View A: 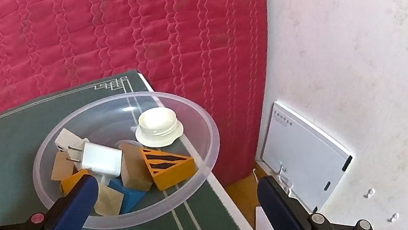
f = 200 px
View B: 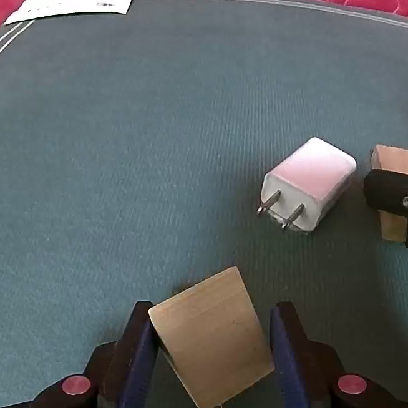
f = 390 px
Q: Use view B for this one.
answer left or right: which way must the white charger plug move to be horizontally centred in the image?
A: left
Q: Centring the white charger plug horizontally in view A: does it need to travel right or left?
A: right
